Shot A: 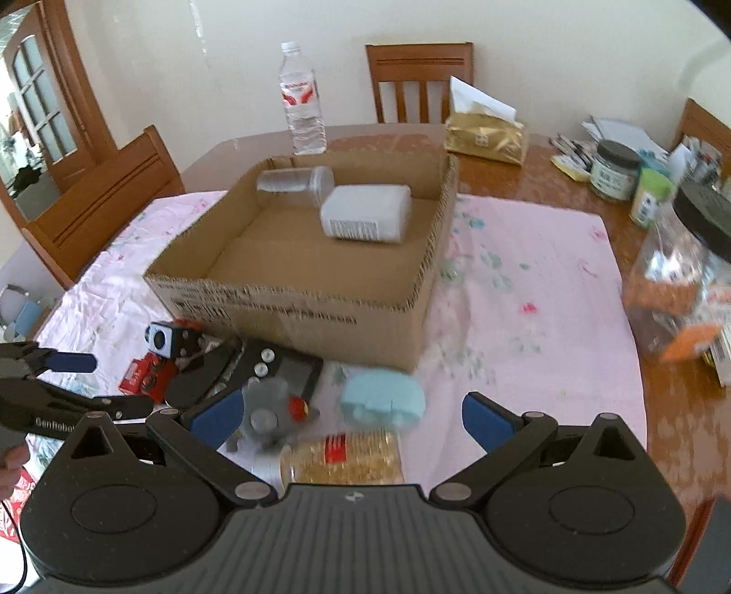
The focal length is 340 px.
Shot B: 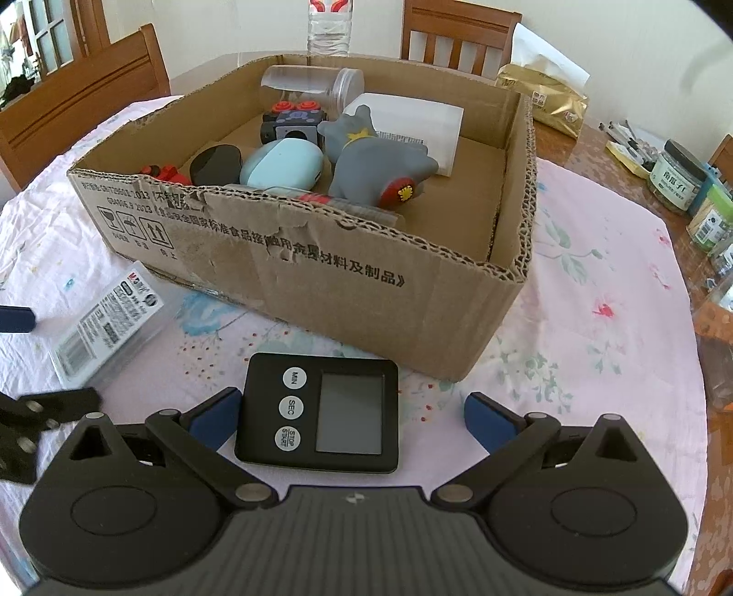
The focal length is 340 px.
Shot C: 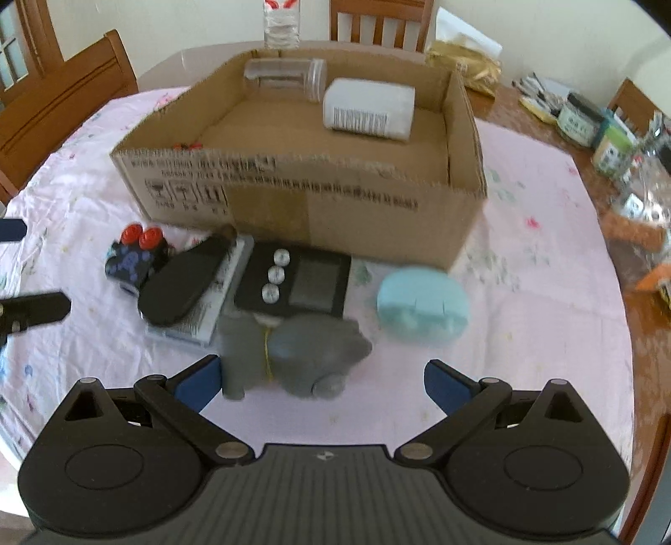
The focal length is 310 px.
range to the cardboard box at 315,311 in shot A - 22.5 centimeters.
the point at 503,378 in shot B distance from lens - 15.8 centimeters.
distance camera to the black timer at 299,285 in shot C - 19.8 centimeters.
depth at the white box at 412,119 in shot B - 20.4 centimeters.
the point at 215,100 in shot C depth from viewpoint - 27.4 centimeters.
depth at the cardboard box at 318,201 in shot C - 17.4 centimeters.
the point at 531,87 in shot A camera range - 92.5 centimeters.
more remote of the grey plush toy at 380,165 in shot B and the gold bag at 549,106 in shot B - The gold bag.
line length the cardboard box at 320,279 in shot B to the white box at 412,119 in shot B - 15.2 centimeters.
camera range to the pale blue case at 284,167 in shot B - 19.2 centimeters.
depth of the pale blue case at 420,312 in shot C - 17.4 centimeters.
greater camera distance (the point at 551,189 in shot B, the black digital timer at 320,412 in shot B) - The point at 551,189 in shot B.
